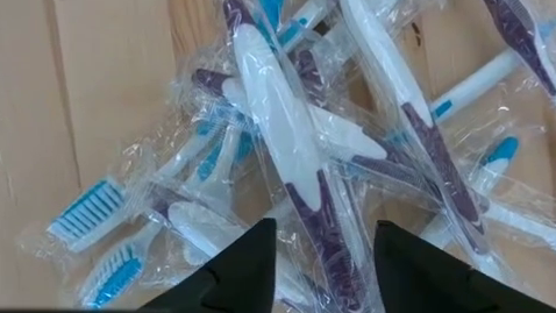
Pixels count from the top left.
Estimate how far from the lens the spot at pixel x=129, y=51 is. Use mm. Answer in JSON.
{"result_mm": 152}

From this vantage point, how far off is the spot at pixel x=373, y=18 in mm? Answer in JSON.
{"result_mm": 145}

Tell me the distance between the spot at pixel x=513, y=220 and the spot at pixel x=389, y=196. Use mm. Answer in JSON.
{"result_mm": 58}

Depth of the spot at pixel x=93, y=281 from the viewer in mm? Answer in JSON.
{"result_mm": 140}

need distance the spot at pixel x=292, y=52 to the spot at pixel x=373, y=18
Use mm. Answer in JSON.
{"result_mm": 34}

